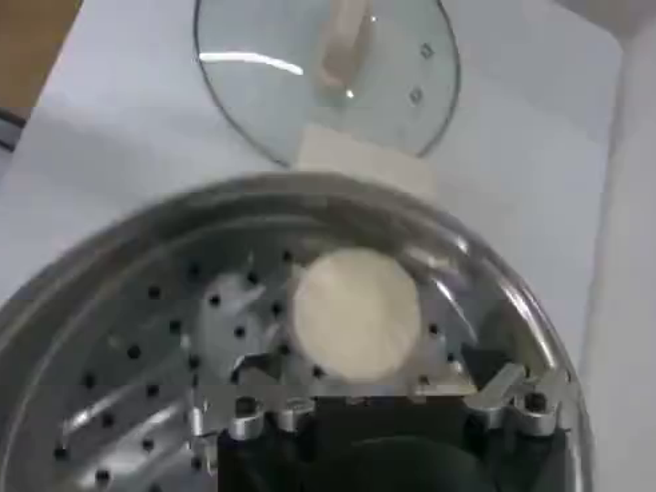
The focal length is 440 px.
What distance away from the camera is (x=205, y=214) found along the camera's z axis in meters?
0.239

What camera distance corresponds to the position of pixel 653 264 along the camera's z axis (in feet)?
1.438

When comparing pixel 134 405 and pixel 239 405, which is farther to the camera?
pixel 134 405

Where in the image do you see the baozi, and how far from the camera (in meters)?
(354, 314), 0.228 meters

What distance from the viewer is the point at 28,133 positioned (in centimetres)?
39.2

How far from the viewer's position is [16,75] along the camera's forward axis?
1.042 m

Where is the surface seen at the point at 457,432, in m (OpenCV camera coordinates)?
(0.037, 0.052, 0.120)

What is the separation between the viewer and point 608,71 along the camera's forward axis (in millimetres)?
552

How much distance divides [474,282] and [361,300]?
2.47 inches

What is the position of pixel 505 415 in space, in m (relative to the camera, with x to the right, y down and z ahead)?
(0.053, 0.050, 0.124)

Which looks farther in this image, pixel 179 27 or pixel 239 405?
pixel 179 27

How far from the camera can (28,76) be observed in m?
1.047

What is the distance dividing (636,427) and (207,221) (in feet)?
1.447

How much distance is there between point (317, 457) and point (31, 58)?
1.266m

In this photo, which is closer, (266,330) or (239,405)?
(239,405)

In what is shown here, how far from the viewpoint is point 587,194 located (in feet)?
1.669

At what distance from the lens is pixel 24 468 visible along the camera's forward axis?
217 millimetres

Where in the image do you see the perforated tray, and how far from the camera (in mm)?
(123, 348), 239 mm

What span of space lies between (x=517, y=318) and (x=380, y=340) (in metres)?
0.073
